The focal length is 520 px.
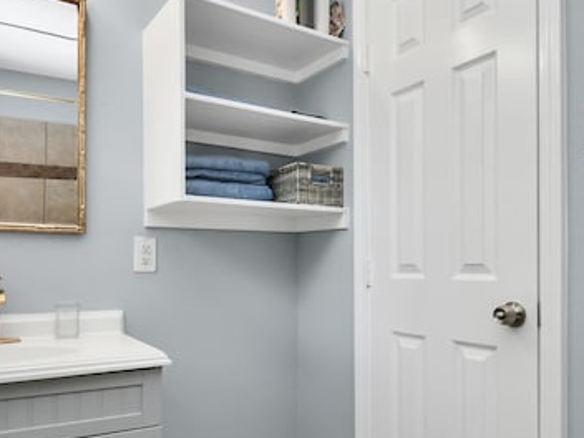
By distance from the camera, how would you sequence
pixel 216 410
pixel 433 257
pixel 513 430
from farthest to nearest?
pixel 216 410, pixel 433 257, pixel 513 430

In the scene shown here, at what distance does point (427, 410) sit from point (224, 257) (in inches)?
37.4

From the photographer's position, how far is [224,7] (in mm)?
1810

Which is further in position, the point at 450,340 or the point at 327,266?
the point at 327,266

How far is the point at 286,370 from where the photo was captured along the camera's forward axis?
86.6 inches

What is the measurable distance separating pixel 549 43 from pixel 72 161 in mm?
1473

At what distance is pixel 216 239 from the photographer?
6.76 ft

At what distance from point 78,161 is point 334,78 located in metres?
1.01

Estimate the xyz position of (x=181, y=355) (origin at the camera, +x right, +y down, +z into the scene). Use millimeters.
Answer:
(-422, 525, 1949)

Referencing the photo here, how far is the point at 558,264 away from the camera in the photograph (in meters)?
1.28

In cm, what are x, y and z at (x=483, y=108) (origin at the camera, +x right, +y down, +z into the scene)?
(54, -30, 150)

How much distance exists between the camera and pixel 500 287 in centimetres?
141

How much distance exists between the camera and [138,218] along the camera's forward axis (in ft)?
6.24

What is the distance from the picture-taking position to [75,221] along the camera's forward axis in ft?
5.83

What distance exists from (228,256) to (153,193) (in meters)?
0.41

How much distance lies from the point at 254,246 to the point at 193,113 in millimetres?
586

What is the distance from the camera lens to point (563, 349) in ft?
4.14

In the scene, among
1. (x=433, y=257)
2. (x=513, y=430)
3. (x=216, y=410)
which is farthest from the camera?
(x=216, y=410)

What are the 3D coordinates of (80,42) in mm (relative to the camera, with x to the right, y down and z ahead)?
(-715, -589, 1818)

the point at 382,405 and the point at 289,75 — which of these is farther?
the point at 289,75

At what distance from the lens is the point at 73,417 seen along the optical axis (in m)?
1.25

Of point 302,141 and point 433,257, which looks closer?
point 433,257

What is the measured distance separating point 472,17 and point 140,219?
1.26 meters
